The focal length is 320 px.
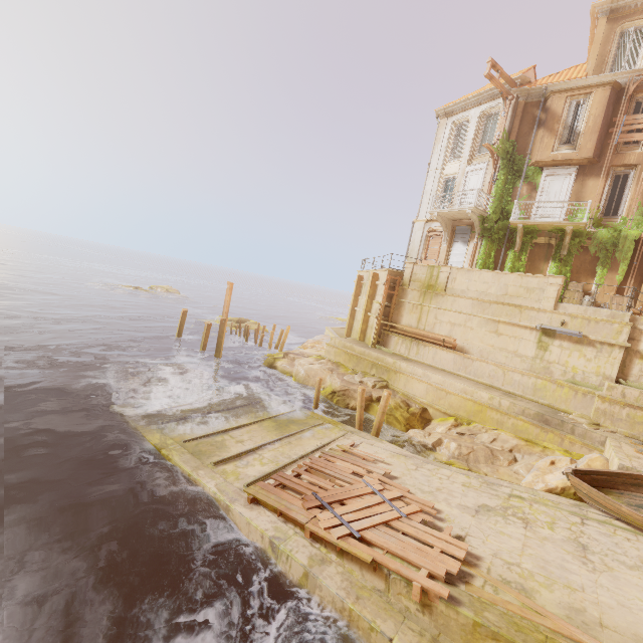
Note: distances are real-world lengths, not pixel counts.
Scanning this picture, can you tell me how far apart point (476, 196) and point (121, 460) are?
73.3 feet

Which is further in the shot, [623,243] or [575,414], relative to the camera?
[623,243]

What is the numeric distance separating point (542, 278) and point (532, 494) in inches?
383

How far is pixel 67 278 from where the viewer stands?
5291 cm

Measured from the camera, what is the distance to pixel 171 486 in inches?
369

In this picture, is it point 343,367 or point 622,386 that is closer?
point 622,386

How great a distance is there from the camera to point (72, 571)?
6863mm

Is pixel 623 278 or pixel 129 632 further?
pixel 623 278

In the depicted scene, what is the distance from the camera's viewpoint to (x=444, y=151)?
2439 cm

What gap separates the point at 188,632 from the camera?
599cm

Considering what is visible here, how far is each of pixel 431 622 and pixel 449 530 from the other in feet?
6.58

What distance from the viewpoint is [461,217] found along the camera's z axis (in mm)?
22125

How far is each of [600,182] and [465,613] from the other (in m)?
21.8

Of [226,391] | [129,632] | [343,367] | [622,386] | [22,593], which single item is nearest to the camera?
[129,632]

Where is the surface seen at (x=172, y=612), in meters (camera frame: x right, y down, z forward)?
(-2.91, 5.67, 6.27)

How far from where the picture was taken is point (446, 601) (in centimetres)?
570

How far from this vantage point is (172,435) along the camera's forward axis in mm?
11305

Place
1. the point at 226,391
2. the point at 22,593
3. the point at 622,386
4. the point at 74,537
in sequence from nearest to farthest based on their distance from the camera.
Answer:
the point at 22,593 < the point at 74,537 < the point at 622,386 < the point at 226,391

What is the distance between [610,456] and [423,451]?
20.0ft

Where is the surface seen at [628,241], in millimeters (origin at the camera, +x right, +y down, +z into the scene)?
(15931, -4146, 16688)

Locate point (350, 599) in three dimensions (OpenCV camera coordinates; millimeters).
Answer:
(540, 5235, 6059)

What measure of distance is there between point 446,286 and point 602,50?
15.7 metres

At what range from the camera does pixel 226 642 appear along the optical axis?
19.7ft
